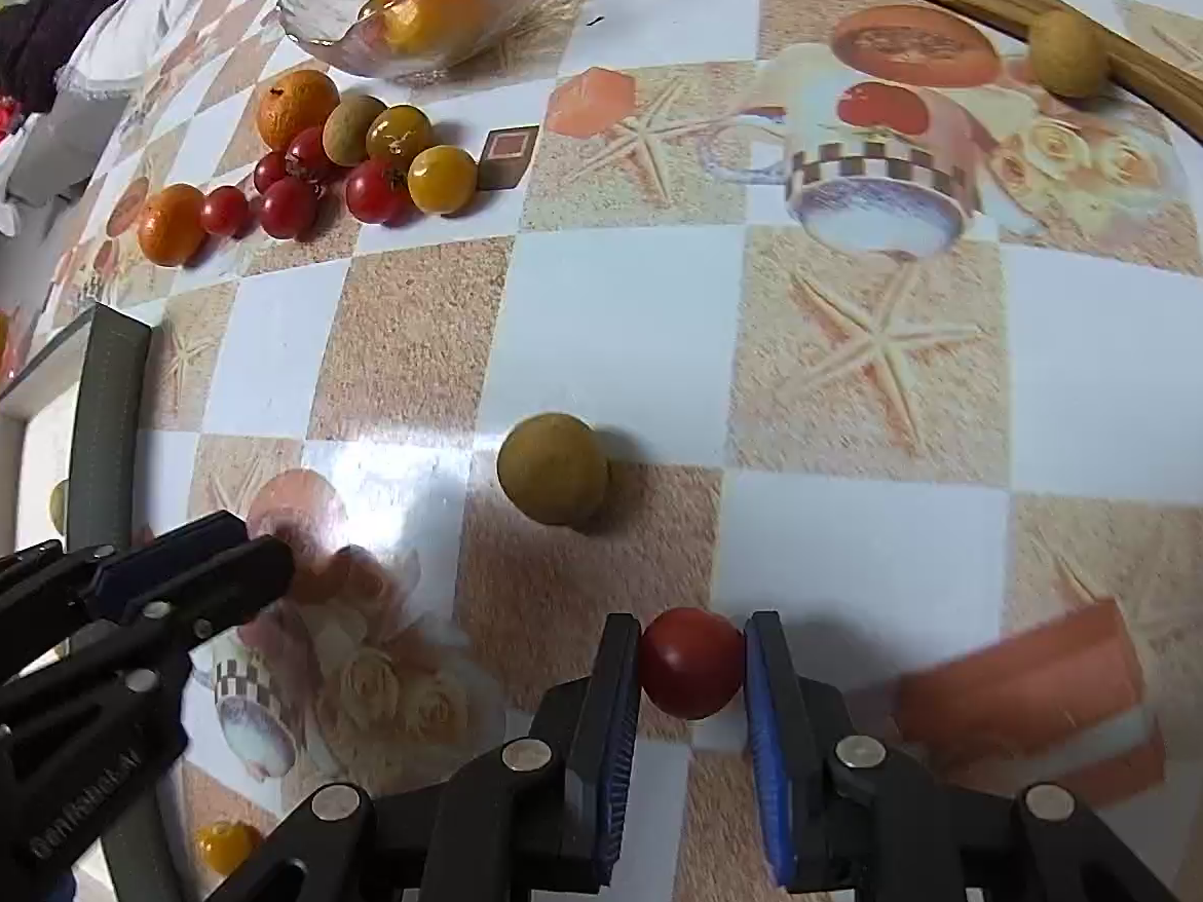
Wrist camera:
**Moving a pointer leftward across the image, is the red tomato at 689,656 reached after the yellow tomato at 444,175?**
no

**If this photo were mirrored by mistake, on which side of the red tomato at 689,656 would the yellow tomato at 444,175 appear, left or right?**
right

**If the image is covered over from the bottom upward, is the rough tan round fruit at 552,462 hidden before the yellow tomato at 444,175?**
yes

